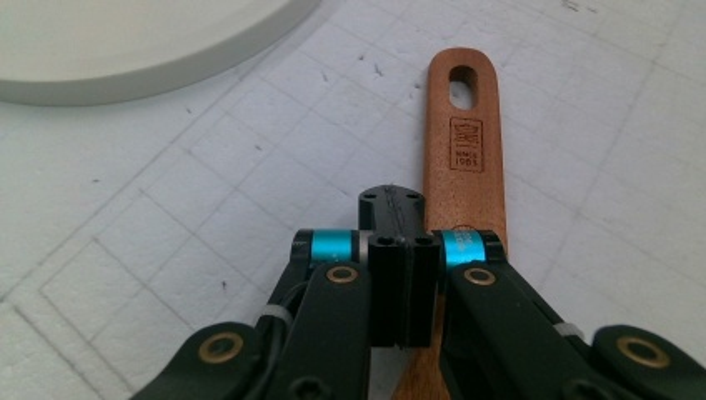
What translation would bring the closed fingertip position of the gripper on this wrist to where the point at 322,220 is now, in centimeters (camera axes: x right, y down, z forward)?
(-1.9, -0.1, 0.2)

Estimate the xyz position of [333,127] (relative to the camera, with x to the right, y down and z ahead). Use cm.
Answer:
(-0.7, -2.6, 13.0)

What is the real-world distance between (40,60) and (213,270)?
10.1cm

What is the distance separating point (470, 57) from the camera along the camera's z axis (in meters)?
0.136

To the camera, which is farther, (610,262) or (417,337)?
(610,262)

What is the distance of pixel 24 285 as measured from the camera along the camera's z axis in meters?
0.107

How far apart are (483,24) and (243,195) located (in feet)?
0.395

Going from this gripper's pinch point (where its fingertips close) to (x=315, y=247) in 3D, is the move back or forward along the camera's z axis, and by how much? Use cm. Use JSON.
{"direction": "back", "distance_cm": 3.7}

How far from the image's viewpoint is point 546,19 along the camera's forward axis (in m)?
0.152

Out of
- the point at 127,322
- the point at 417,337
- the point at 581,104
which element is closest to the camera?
the point at 417,337

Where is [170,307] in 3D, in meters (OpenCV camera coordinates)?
(-0.053, 0.031, 0.104)

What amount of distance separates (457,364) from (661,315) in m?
0.079

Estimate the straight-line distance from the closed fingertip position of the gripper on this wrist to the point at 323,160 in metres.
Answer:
0.031

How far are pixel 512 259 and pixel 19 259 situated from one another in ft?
0.496

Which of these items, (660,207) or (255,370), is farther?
(660,207)

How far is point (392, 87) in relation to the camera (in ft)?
0.450

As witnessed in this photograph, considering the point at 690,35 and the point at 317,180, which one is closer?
the point at 317,180

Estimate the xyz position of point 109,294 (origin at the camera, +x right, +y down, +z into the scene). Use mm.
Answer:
(-72, 28, 106)

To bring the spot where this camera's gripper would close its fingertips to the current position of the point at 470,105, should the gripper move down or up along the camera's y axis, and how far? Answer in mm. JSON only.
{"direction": "up", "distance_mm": 42}

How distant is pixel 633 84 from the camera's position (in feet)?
0.454

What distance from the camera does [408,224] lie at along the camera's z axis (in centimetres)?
8.0

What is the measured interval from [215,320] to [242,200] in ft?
0.123

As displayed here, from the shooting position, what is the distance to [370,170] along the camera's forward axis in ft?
0.402

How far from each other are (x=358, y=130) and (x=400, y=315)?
73 millimetres

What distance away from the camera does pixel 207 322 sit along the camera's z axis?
10.3 cm

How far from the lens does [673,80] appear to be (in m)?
0.139

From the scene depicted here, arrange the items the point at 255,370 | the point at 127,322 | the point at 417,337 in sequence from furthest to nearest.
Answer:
1. the point at 127,322
2. the point at 417,337
3. the point at 255,370
